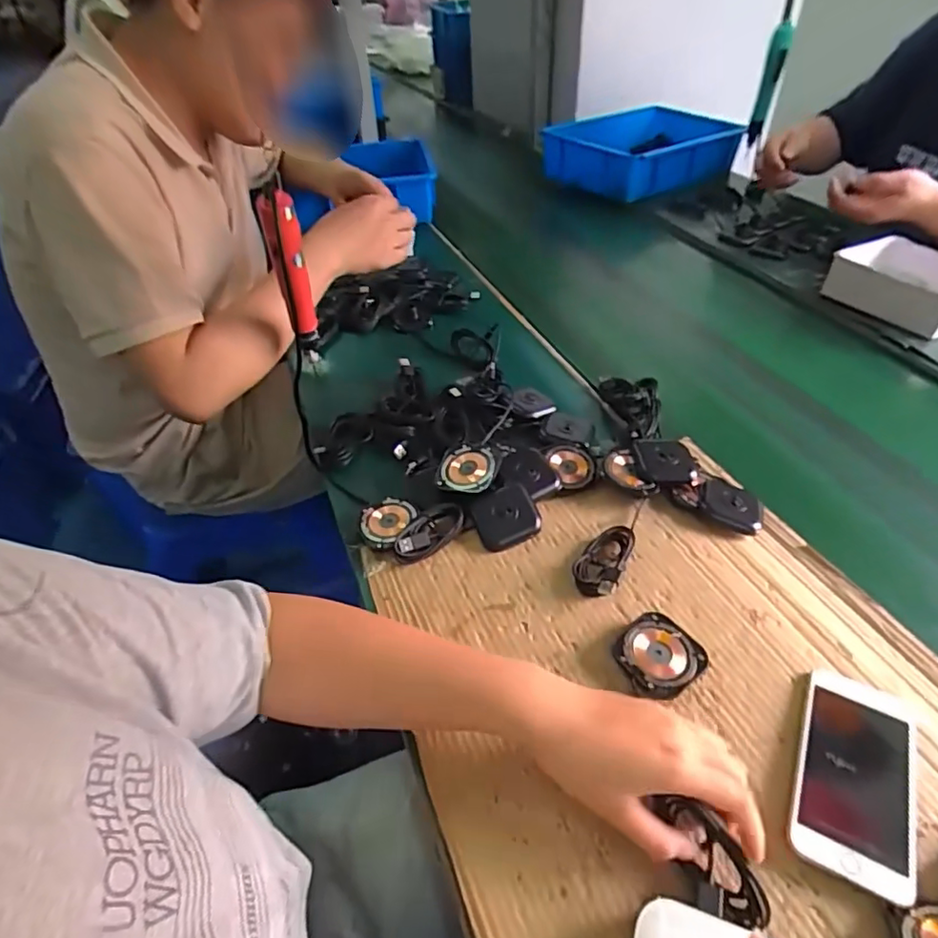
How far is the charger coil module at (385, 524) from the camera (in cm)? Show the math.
Opposite edges: (408, 501), (369, 546)
Physical size ≈ 5.7 cm
Apparent size = sqrt((408 - 369)^2 + (546 - 501)^2) = 60 px
Focal length ≈ 590 px
Distance from the camera = focal length * physical size / apparent size = 590 * 5.7 / 60 = 56.0 cm
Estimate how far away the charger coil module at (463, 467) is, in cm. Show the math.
Opposite edges: (437, 470), (497, 470)
Physical size ≈ 5.9 cm
Apparent size = 497 - 437 = 60 px
Distance from the camera = focal length * physical size / apparent size = 590 * 5.9 / 60 = 58.0 cm
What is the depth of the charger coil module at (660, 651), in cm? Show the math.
Opposite edges: (629, 623), (684, 690)
Physical size ≈ 6.6 cm
Apparent size = sqrt((684 - 629)^2 + (690 - 623)^2) = 87 px
Distance from the camera = focal length * physical size / apparent size = 590 * 6.6 / 87 = 44.8 cm
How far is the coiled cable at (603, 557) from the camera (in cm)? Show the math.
Opposite edges: (621, 525), (587, 597)
Physical size ≈ 7.0 cm
Apparent size = sqrt((621 - 587)^2 + (597 - 525)^2) = 80 px
Distance from the camera = focal length * physical size / apparent size = 590 * 7.0 / 80 = 51.6 cm
